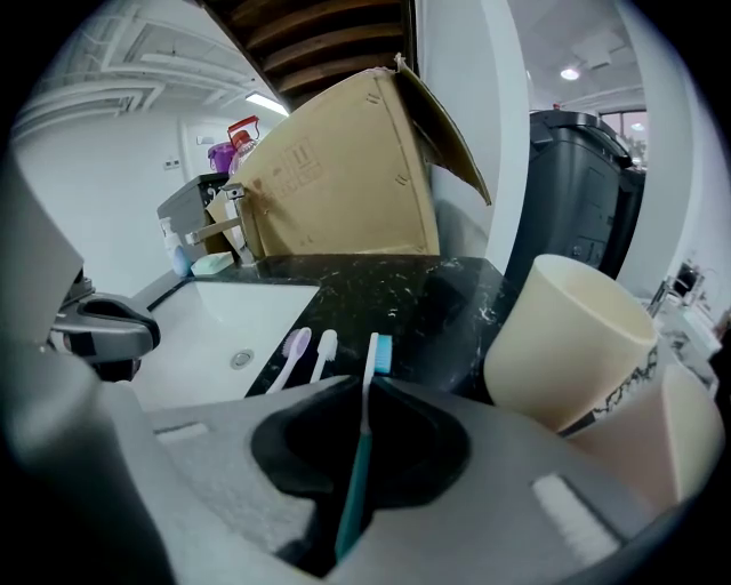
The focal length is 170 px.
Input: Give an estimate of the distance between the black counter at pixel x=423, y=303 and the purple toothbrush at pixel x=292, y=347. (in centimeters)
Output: 14.8
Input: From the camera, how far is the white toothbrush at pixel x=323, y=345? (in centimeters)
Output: 13.7
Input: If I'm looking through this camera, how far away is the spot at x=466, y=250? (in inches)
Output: 25.7
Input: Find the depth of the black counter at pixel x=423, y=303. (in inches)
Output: 7.8
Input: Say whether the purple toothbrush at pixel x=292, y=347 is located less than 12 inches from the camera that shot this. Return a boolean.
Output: True
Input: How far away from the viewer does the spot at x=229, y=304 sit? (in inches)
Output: 9.8
